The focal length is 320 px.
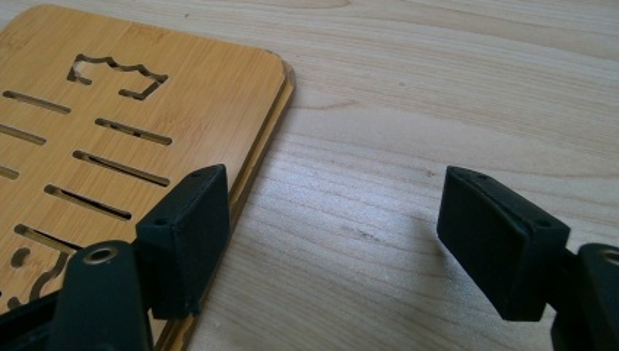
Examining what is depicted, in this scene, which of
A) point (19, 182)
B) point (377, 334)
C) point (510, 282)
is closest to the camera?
point (510, 282)

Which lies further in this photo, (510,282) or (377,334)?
(377,334)

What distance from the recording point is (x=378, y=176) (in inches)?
4.71

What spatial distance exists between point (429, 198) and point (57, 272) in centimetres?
12.8

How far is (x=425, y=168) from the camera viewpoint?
0.120 metres

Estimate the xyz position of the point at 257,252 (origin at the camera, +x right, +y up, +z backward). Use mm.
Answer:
(-18, -27, -110)

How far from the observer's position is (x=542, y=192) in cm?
11.3

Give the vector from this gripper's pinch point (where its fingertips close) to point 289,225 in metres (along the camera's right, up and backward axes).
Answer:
(-0.016, -0.011, -0.001)

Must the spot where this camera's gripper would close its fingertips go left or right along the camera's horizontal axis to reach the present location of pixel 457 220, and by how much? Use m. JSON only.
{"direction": "right", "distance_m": 0.030}

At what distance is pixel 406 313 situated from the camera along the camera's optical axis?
0.324 ft

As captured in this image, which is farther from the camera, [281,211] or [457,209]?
[281,211]

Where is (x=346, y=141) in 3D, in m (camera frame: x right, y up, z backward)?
(0.015, 0.014, -0.127)

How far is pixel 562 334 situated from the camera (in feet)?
0.202

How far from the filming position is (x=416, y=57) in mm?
143

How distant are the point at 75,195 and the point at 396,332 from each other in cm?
12.1

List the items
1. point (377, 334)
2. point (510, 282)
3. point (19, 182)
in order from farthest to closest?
1. point (19, 182)
2. point (377, 334)
3. point (510, 282)

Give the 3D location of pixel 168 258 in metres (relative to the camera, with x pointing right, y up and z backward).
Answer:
(-0.029, -0.017, -0.064)

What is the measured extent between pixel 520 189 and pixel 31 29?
229mm

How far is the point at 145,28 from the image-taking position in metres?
0.150

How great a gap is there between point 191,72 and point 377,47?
84 millimetres

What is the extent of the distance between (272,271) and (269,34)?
0.113 metres

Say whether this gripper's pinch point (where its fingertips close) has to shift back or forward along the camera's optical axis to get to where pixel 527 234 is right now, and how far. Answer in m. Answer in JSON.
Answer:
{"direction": "back", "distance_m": 0.050}

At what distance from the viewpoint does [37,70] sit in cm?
14.2

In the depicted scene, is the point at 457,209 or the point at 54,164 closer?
the point at 457,209

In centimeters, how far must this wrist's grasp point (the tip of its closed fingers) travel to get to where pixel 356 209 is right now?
1.0

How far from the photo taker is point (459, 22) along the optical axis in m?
0.152
